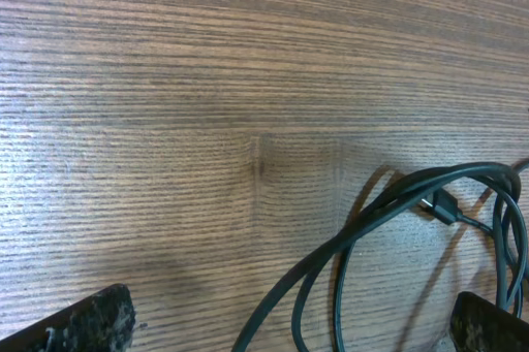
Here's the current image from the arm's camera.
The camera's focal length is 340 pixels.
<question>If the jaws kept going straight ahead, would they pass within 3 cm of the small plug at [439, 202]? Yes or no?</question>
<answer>no</answer>
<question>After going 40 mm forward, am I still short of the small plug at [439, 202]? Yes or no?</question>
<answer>yes</answer>
